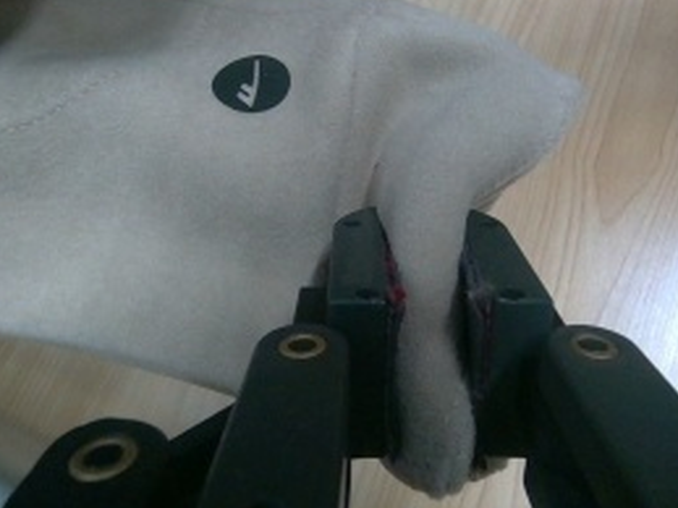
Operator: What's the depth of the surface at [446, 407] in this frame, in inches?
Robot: 3.2 inches
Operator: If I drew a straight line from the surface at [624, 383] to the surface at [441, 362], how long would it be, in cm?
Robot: 2.7 centimetres
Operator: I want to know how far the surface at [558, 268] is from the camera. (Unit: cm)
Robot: 20.6 centimetres
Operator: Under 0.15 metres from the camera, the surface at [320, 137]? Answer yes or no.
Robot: yes
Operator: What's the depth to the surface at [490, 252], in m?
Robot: 0.087 metres
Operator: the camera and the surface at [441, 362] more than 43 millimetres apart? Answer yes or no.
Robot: yes
